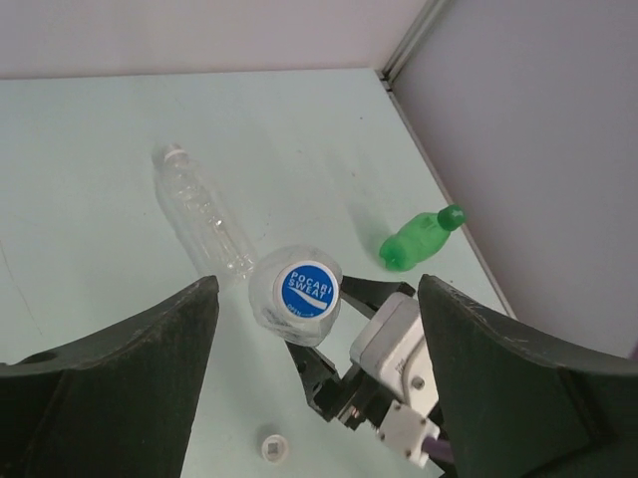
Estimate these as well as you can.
Query: Camera distance of the blue-and-white cap at (307, 289)?
Result: It's 18.5 centimeters away.
Query: what depth is the green bottle at (417, 241) at
Result: The camera is 55.3 centimeters from the green bottle at (417, 241).
Query: How far from the camera would you say the surface at (534, 79) is?
Result: The camera is 62.1 centimeters from the surface at (534, 79).
Query: Which is the more distant of the surface at (212, 300) and the green cap at (454, 214)?
Result: The green cap at (454, 214) is further.
Query: Along the viewing direction, how far away is the surface at (312, 78)?
Result: Roughly 73.7 centimeters from the viewpoint.
Query: Is it the surface at (565, 450) or the surface at (520, 165) that's farther from the camera?
Result: The surface at (520, 165), I'd say.
